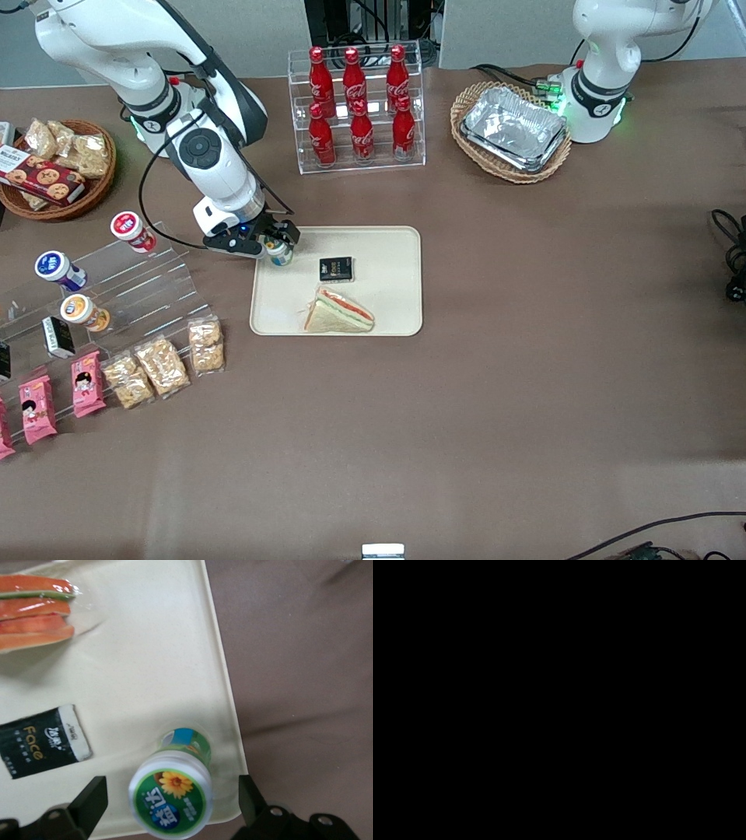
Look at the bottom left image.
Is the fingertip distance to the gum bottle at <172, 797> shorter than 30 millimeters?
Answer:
yes
